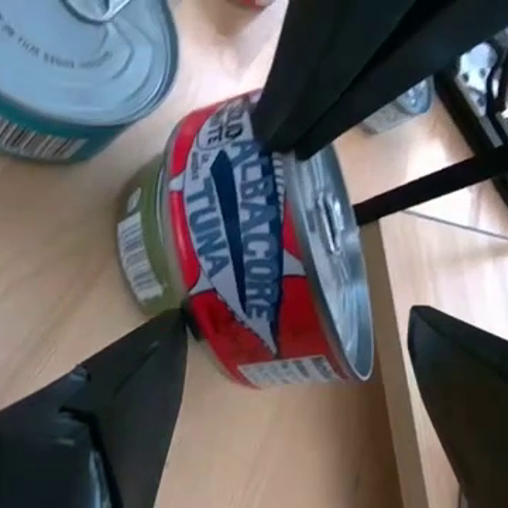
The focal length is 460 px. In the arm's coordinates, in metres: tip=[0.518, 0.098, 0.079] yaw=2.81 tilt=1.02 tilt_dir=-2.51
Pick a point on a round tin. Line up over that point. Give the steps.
Round tin: at (38, 72)
Spot straight below the gripper: (290, 331)
Offset right in the picture: about -0.058 m
Offset up in the picture: about 0.072 m
Picture right, in the arm's axes = (cos(yaw), sin(yaw)) = (cos(2.81), sin(2.81)) = (-0.946, 0.326)
Picture up, in the arm's axes = (-sin(yaw), cos(yaw)) = (-0.326, -0.946)
Move = offset right * picture right + offset up * picture up = -0.058 * (-0.946, 0.326) + 0.072 * (-0.326, -0.946) = (0.031, -0.087) m
New position = tip + move = (0.518, 0.098) + (0.031, -0.087) = (0.549, 0.011) m
Distance to move = sqrt(0.031^2 + (-0.087)^2) = 0.092 m
Already lined up (within 0.02 m)? 0.092 >= 0.02, so no
